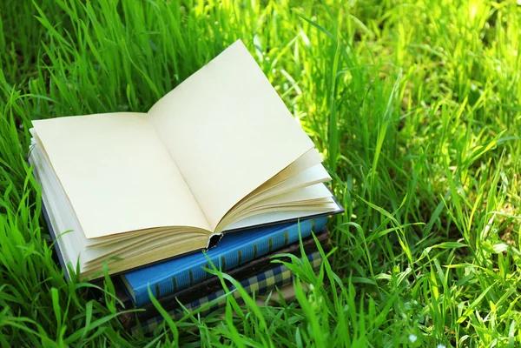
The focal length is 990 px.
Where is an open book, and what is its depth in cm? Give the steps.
Pixel: (178, 169)
Endpoints: (45, 203), (308, 137)
Span in the image = sqrt((308 - 45)^2 + (203 - 137)^2) = 271 px
True span: about 25.9 cm
Depth = focal length * true span / span in the image = 990 * 25.9 / 271 = 94.6 cm
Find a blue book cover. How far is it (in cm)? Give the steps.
Pixel: (218, 255)
Endpoints: (128, 290), (326, 218)
Span in the image = sqrt((326 - 128)^2 + (290 - 218)^2) = 211 px
True span: about 19.5 cm
Depth = focal length * true span / span in the image = 990 * 19.5 / 211 = 91.5 cm
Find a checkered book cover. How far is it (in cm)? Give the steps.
Pixel: (247, 284)
Endpoints: (131, 330), (320, 260)
Span in the image = sqrt((320 - 131)^2 + (330 - 260)^2) = 202 px
True span: about 19.6 cm
Depth = focal length * true span / span in the image = 990 * 19.6 / 202 = 96.1 cm
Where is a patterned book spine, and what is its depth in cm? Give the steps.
Pixel: (227, 260)
Endpoints: (135, 298), (326, 218)
Span in the image = sqrt((326 - 135)^2 + (298 - 218)^2) = 207 px
True span: about 19.4 cm
Depth = focal length * true span / span in the image = 990 * 19.4 / 207 = 92.8 cm
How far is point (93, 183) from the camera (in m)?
0.932
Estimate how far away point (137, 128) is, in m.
1.016
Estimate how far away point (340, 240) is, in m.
1.013
